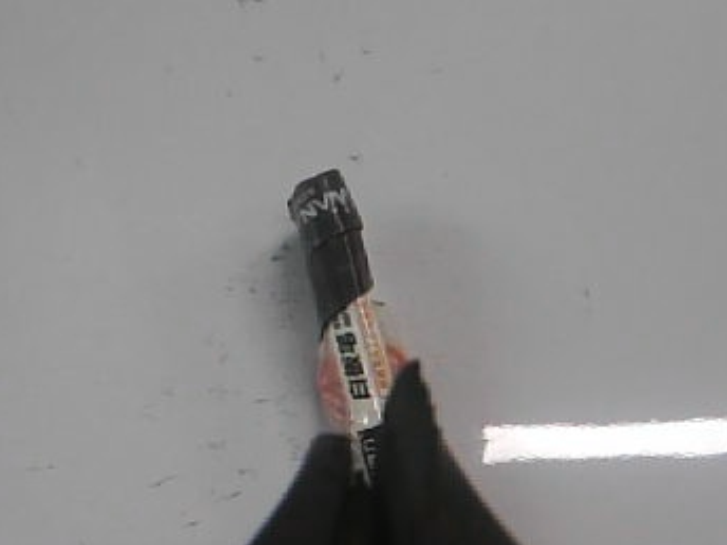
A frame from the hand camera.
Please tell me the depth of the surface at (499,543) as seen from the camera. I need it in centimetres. 9.6
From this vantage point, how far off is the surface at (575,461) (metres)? 0.328
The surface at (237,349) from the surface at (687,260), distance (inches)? 5.9
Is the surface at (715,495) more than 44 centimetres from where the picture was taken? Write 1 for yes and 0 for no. 0
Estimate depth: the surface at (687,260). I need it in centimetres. 33.9
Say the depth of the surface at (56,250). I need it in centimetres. 35.3
